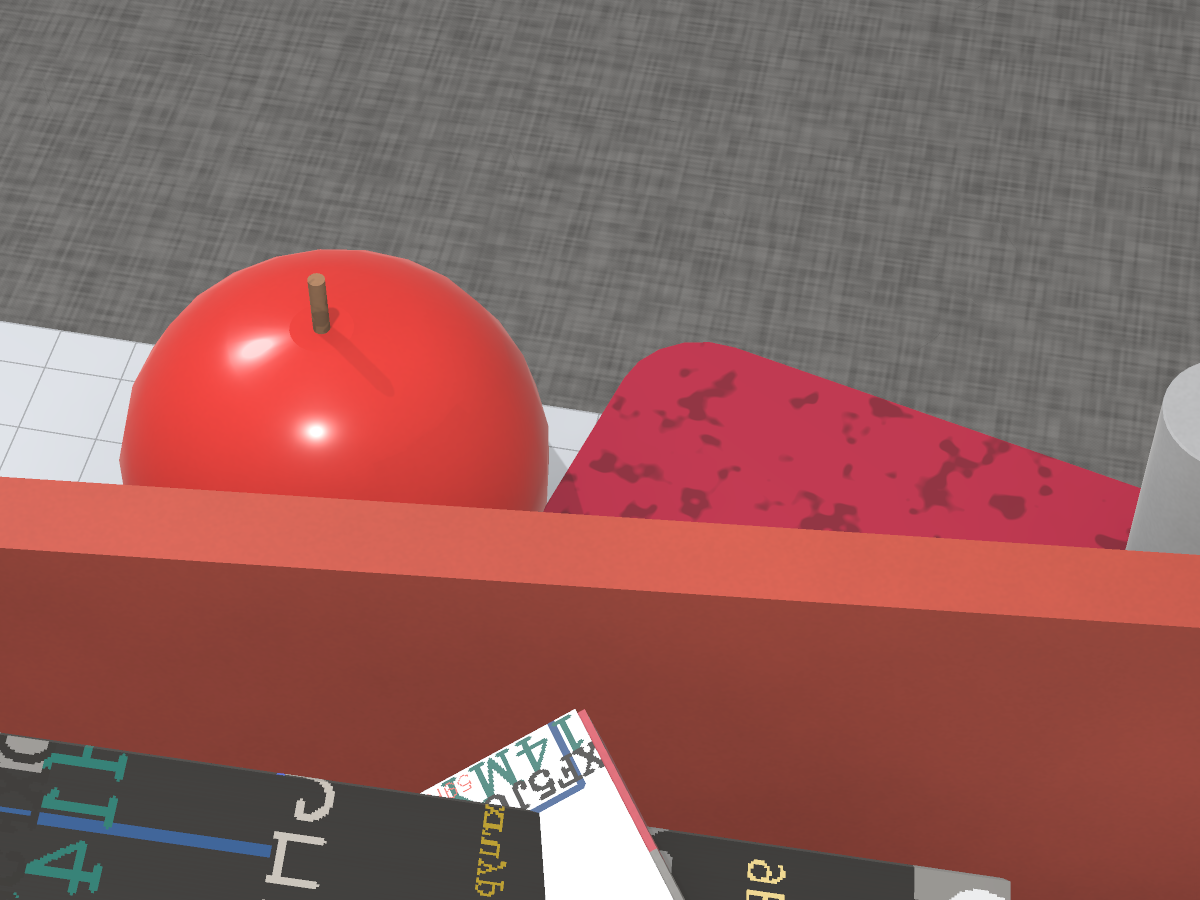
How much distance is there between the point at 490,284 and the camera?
1.68 metres

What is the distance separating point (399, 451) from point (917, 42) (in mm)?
1481

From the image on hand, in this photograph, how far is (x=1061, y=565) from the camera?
0.34 meters

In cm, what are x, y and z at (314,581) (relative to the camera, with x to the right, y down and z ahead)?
(-3.7, 1.7, 34.6)

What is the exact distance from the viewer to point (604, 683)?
14.09 inches

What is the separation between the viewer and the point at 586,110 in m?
1.77

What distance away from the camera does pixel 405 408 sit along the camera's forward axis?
385 millimetres

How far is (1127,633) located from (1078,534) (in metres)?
0.10

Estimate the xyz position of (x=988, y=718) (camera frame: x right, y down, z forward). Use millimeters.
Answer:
(51, 36, 357)

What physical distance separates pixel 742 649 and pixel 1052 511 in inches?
4.40

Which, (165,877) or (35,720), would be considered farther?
(35,720)

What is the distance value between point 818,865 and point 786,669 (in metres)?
0.04

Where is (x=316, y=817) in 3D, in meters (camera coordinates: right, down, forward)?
(-0.034, 0.044, 0.319)

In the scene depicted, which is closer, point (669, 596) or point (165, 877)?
point (165, 877)

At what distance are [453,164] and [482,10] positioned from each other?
15.0 centimetres

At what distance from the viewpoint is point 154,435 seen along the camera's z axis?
0.39m

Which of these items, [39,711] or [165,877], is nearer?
[165,877]

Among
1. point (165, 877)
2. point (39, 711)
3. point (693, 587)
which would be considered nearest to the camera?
point (165, 877)

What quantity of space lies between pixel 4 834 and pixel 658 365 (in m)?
0.18

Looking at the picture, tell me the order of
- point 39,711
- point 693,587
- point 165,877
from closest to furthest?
point 165,877, point 693,587, point 39,711

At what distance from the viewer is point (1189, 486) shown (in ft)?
1.31

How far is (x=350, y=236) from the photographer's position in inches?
66.97

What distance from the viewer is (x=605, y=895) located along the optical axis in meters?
0.32
